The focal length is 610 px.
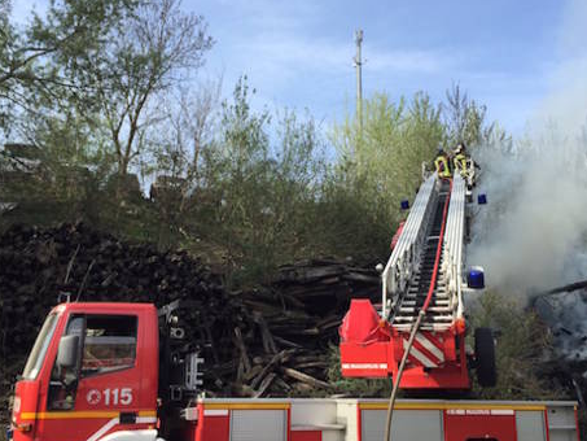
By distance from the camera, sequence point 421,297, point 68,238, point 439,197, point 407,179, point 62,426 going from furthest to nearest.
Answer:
1. point 407,179
2. point 439,197
3. point 68,238
4. point 421,297
5. point 62,426

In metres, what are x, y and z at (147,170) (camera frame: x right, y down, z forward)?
(-4.31, -1.48, 18.17)

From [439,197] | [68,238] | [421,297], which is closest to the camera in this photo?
[421,297]

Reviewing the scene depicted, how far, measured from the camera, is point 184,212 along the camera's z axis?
17328mm

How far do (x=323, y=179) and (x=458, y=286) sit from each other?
9.34 meters

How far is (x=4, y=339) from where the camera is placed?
10.8 meters

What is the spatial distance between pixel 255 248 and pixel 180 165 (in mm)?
4349

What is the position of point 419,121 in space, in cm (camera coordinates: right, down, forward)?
(460, -363, 2212)

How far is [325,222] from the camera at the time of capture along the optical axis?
17183 millimetres

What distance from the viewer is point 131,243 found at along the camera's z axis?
13.5 metres

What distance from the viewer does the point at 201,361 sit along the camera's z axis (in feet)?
24.5

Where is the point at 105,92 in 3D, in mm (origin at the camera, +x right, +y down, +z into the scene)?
(-4381, -2982, 14384)

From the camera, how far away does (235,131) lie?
55.0 feet

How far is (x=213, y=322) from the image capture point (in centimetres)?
1217

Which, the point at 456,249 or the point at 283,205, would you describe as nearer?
the point at 456,249

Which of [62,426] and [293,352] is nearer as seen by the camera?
[62,426]

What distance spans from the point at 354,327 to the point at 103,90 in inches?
360

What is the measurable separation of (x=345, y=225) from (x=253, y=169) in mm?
3264

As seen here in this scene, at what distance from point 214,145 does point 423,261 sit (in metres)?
8.17

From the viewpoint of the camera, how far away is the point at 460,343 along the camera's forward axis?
8.02 meters

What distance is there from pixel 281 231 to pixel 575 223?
9.83 meters

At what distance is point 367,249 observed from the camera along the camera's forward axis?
18.1 metres

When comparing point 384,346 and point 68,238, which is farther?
point 68,238
